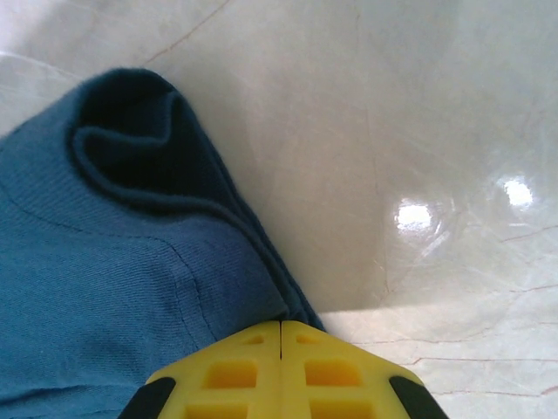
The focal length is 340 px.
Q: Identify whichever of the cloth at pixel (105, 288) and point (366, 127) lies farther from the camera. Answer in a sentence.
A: The cloth at pixel (105, 288) is the farther one.
